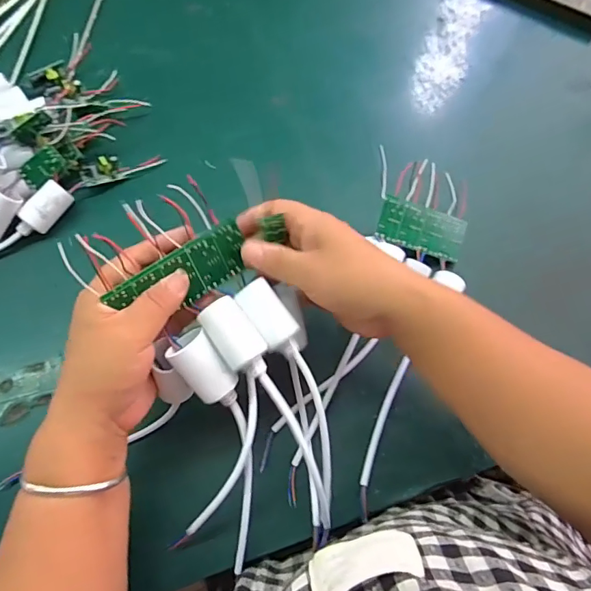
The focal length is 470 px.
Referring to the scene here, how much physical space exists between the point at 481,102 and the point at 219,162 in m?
0.278

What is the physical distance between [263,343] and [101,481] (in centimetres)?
13.1

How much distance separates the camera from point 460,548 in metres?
0.235

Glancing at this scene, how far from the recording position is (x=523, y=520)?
0.343 metres

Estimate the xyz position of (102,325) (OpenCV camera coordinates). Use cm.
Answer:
(-11.5, 1.8, 27.3)

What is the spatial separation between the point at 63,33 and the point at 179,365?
0.410 meters

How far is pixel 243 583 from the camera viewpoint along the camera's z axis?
31.5 cm

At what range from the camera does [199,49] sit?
0.501 m

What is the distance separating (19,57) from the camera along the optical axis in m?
0.479

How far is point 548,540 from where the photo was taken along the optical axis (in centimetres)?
33.5

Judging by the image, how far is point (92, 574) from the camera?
25.8 cm

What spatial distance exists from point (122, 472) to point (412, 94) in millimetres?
451

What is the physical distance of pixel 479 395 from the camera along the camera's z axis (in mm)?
296

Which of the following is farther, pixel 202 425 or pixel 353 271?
pixel 202 425

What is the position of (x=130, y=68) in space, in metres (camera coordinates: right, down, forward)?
(-0.171, -0.232, 0.485)

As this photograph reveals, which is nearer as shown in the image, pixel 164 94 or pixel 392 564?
pixel 392 564

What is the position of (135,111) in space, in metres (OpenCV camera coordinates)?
(-0.158, -0.180, 0.462)

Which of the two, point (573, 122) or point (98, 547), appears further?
point (573, 122)

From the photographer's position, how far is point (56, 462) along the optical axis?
0.856 ft

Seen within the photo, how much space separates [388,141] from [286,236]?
0.209 m

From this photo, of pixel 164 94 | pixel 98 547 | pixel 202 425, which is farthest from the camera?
pixel 164 94

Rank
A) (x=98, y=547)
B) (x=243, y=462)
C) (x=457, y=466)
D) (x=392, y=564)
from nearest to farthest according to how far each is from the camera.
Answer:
1. (x=392, y=564)
2. (x=98, y=547)
3. (x=243, y=462)
4. (x=457, y=466)

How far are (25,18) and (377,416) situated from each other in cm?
53.6
